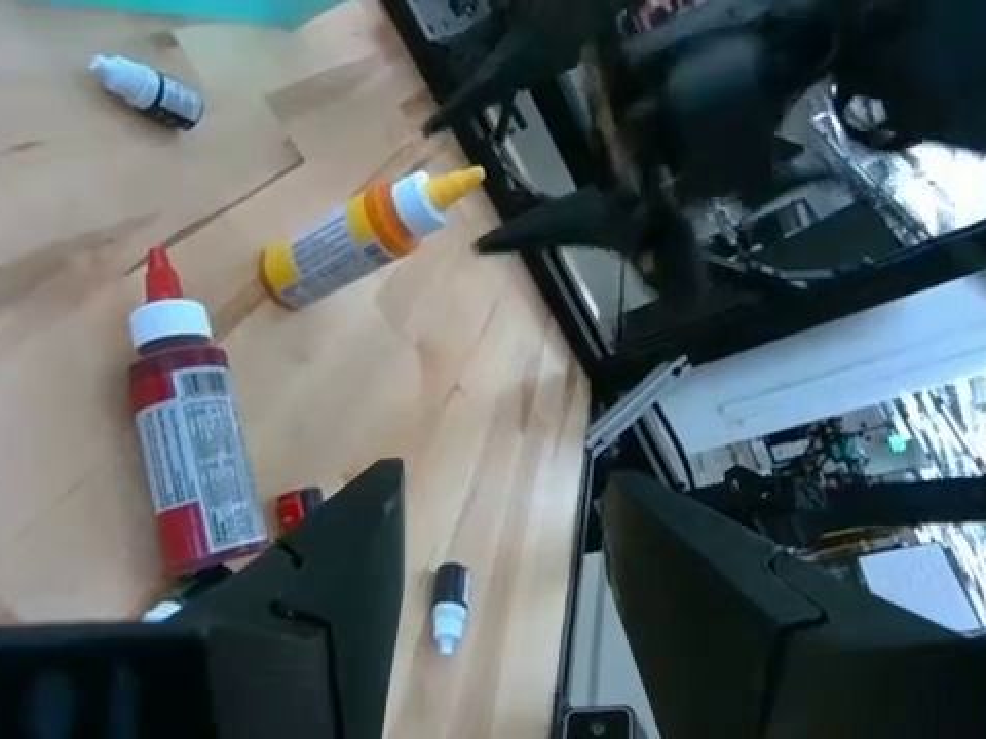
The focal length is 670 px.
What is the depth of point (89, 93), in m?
0.266
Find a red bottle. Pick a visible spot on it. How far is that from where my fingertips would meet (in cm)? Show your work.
Where the fingertips would meet: pixel (513, 497), depth ≈ 11.0 cm
Red bottle: pixel (183, 442), depth ≈ 22.2 cm
Ahead = object depth − fingertip depth = 22.2 − 11.0 = 11.2 cm
Right of the fingertips ≈ -9.9 cm
Down from the fingertips ≈ 0.1 cm
Straight-line distance = √(ahead² + right² + down²) = √(11.2² + (-9.9)² + 0.1²) = 14.9 cm
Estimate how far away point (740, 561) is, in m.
0.073
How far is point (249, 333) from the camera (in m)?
0.300
